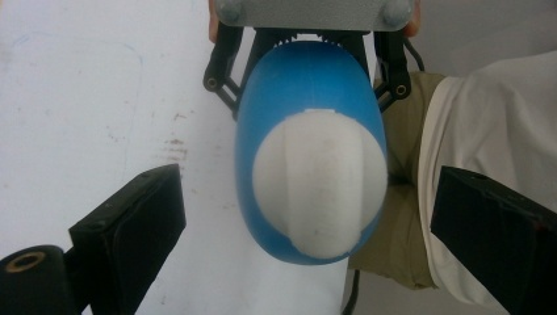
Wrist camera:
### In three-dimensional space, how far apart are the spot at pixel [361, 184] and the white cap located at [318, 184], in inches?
0.4 inches

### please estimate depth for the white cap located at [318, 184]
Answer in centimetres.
5.9 centimetres

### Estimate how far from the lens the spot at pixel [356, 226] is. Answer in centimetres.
6.1 centimetres

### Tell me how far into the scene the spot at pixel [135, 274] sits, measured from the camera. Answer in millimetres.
83 millimetres

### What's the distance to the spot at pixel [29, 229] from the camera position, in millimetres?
361 millimetres

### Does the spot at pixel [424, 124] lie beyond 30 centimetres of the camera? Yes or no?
Yes

